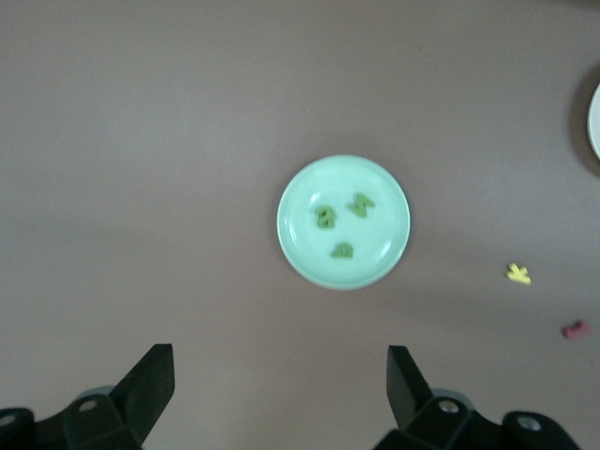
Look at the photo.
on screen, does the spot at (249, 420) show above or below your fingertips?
below
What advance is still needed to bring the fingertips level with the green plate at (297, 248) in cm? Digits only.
40.8
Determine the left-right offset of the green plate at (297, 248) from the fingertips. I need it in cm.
0.1 right
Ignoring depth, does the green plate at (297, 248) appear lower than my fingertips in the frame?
no
